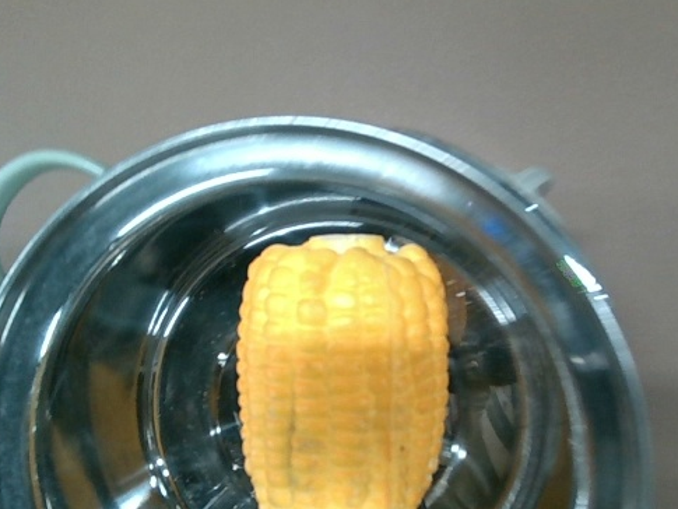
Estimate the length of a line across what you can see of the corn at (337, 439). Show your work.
Real span ≈ 4.8 cm
Endpoints: (242, 439), (442, 439)
Apparent span = 442 - 242 = 200 px
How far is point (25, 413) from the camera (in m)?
0.20
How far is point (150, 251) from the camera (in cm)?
20.4
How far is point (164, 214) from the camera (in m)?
0.19
